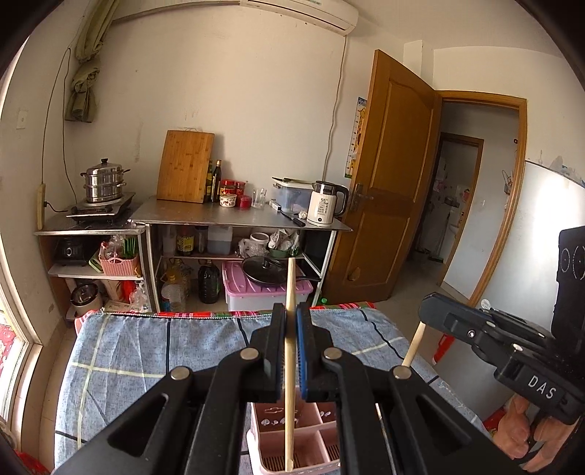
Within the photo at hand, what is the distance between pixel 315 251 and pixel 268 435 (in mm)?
1397

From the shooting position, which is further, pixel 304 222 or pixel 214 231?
pixel 214 231

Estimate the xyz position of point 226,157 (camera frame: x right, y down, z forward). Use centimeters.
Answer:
(-39.7, -59.2, 129.1)

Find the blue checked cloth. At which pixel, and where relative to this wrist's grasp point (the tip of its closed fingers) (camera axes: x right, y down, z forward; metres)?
(146,351), offset (-0.271, 0.156, 0.204)

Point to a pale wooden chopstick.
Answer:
(290, 402)

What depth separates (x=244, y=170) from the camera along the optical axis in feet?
4.474

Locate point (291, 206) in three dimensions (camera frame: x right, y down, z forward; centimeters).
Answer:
(1.2, -27.4, 136.4)

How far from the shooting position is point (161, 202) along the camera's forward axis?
1.138m

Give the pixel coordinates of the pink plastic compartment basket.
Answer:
(311, 449)

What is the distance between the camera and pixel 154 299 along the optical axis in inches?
41.65

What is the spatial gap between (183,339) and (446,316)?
1.441 ft

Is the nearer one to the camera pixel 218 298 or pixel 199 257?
pixel 199 257

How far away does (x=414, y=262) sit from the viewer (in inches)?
120.32

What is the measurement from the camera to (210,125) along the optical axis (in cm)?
116.7

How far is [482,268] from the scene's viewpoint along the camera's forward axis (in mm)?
1908

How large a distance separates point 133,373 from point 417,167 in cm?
187.5

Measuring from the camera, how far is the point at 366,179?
1304 mm

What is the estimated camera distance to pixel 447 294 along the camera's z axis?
230.2 centimetres

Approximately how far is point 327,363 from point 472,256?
2929 millimetres

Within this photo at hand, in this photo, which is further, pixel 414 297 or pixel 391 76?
pixel 414 297
